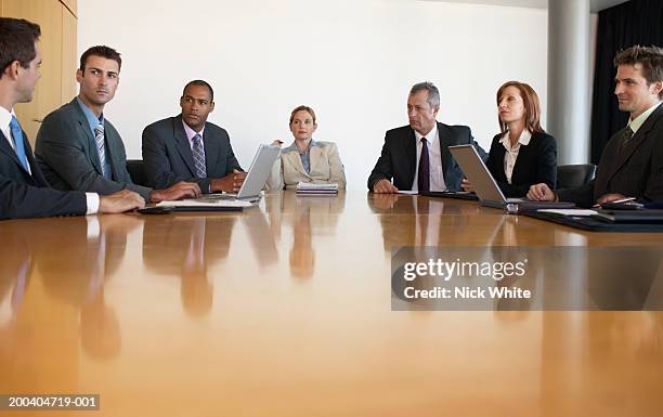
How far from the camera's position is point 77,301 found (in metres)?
0.65

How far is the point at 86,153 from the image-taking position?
315cm

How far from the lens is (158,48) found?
291 inches

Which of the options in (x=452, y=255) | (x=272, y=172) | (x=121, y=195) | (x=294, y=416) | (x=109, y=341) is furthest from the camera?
(x=272, y=172)

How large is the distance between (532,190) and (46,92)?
4444 millimetres

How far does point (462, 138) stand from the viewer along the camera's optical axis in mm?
4438

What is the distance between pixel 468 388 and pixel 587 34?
681 cm

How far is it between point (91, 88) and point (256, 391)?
3382mm

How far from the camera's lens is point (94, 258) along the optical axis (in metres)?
1.00

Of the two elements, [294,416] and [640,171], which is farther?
[640,171]

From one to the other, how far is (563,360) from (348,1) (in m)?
7.90

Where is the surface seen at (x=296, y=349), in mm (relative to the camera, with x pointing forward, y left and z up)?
(500, 28, -112)

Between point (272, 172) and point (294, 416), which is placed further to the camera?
point (272, 172)

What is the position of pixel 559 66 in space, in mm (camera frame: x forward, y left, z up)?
(6379, -2304, 1434)

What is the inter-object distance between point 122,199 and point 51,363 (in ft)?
5.35

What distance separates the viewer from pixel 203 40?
7.52 metres

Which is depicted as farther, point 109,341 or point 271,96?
point 271,96

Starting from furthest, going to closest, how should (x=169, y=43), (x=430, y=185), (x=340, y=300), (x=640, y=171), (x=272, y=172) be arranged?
(x=169, y=43), (x=272, y=172), (x=430, y=185), (x=640, y=171), (x=340, y=300)

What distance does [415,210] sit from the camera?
2.29 m

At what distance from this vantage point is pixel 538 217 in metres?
1.86

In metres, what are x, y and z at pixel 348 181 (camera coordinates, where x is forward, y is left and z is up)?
(8.23, -0.22, 0.35)

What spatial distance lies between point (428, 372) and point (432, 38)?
820cm

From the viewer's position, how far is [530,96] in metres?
3.90
